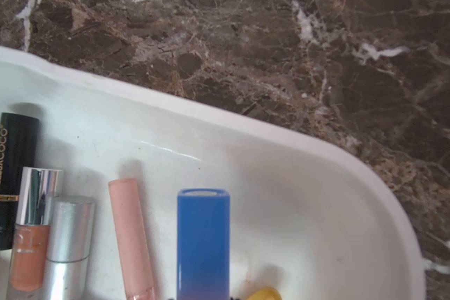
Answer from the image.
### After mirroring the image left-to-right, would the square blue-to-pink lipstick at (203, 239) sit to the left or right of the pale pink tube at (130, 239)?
left

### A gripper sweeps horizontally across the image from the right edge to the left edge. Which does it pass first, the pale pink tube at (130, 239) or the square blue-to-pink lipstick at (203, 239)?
the square blue-to-pink lipstick

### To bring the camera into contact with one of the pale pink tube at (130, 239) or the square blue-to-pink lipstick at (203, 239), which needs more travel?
the pale pink tube

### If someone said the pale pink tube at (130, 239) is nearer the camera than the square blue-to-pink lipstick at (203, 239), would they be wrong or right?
wrong

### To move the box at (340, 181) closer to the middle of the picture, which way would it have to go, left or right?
left

